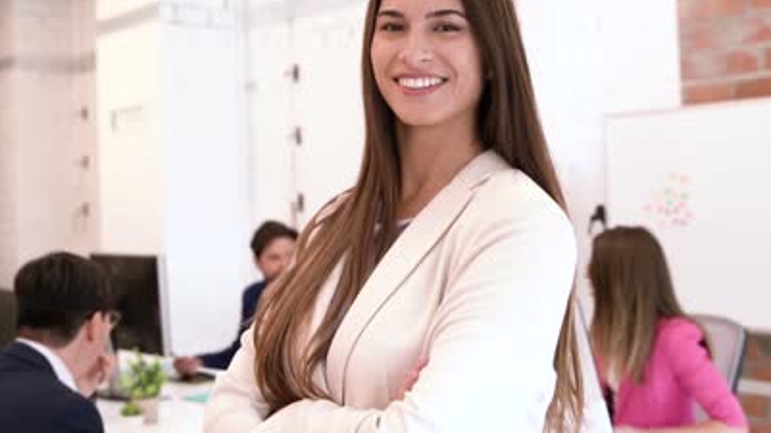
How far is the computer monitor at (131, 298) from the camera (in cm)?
283.8
